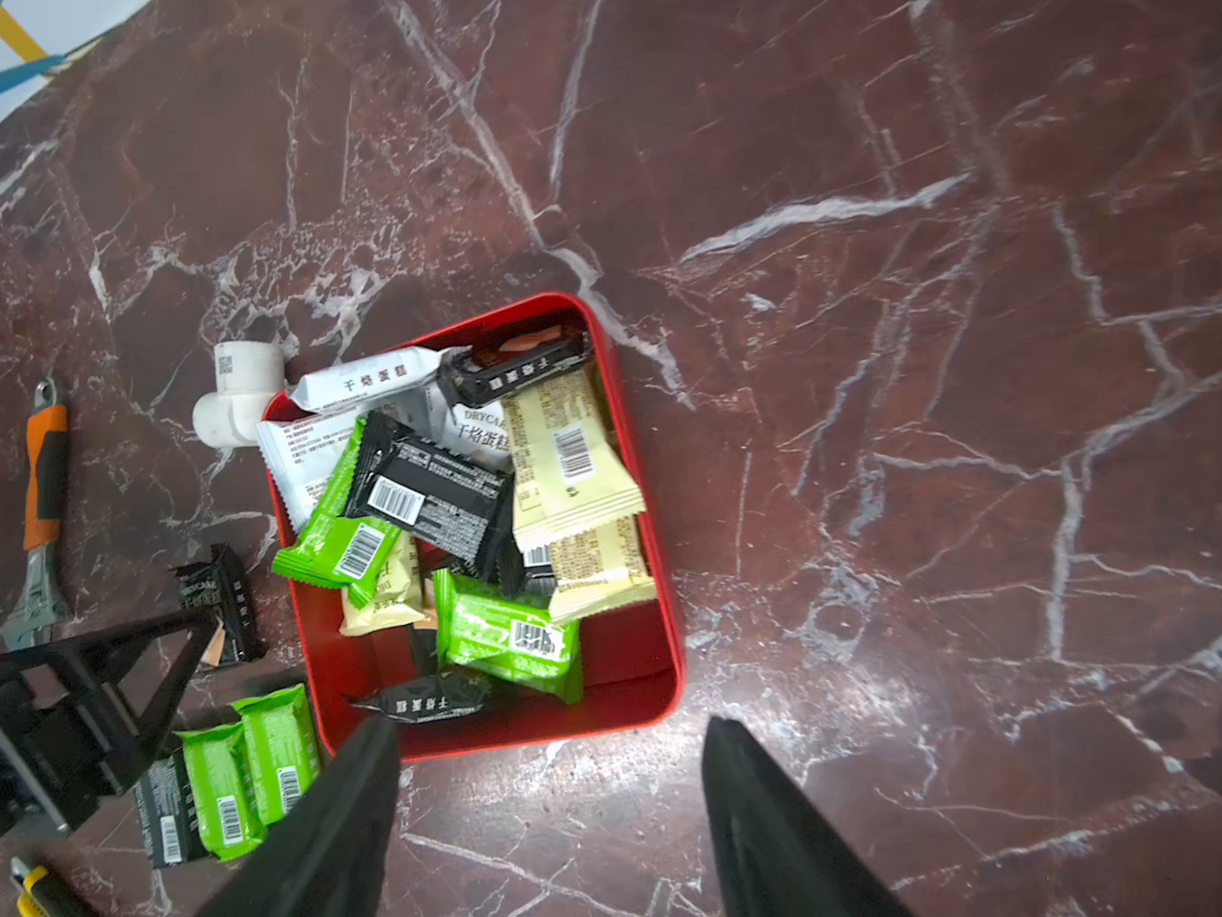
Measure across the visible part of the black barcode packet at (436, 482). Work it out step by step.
Real size ≈ 4.2 cm
Edges: (413, 534), (451, 452)
Apparent size = sqrt((451 - 413)^2 + (534 - 452)^2) = 90 px
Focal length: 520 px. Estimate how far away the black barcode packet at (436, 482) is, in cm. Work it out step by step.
Distance from the camera = focal length * real size / apparent size = 520 * 4.2 / 90 = 24.3 cm
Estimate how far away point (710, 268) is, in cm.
27.0
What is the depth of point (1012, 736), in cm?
23.4
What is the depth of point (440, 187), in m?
0.311
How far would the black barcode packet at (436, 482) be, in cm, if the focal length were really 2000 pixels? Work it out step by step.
Distance from the camera = focal length * real size / apparent size = 2000 * 4.2 / 90 = 93.3 cm
